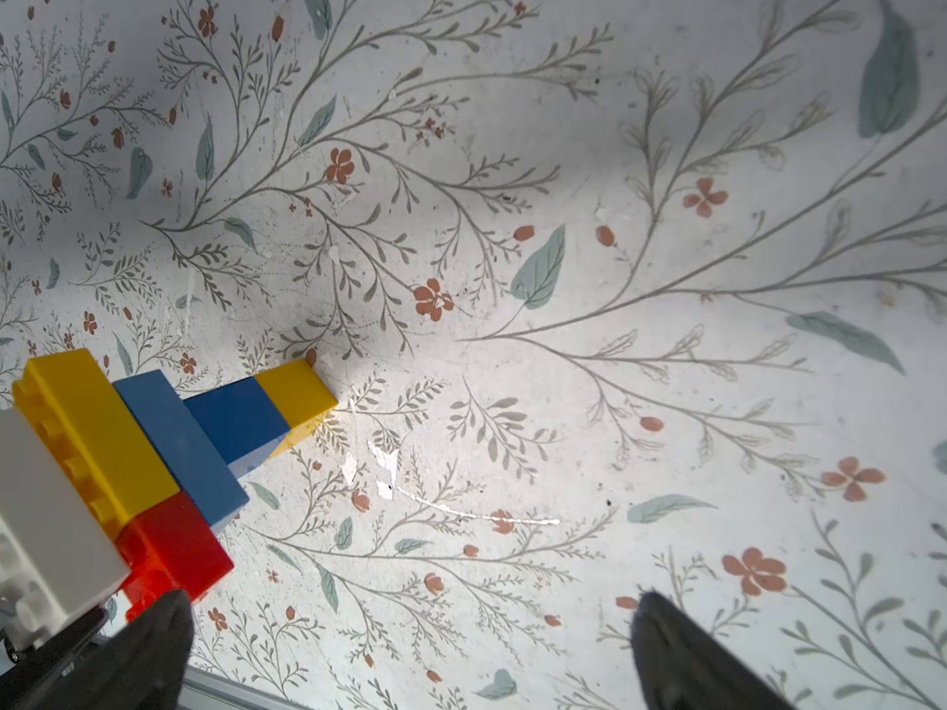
[request] From the wrist camera's view, if the gripper slides left, is it moving toward or away from the blue brick at pixel x=194, y=461?
[reply] toward
[request] If the gripper's shell got scuffed by the yellow lego brick at pixel x=70, y=404, which side, right or left in the camera's view, would the scuff least likely be on?
[reply] right
